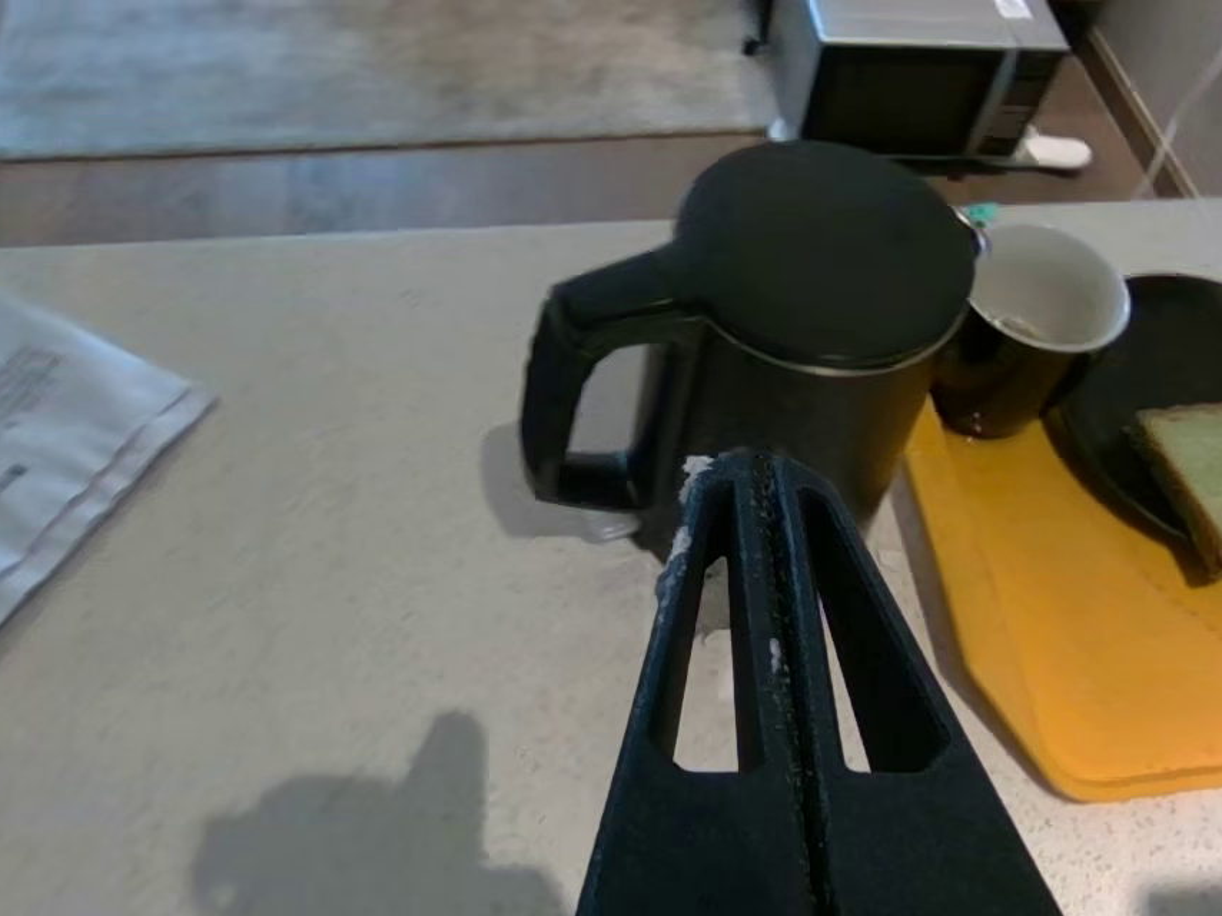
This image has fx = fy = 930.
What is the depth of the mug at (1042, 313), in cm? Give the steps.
Actual size ≈ 11.6 cm
Edge pixels: (998, 437), (1070, 235)
Apparent size = √((1070 - 998)² + (437 - 235)²) = 214 px
Distance from the camera = focal length · actual size / apparent size = 930 · 11.6 / 214 = 50.4 cm
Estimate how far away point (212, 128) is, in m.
1.924
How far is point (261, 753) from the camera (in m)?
0.429
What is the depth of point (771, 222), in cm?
36.0
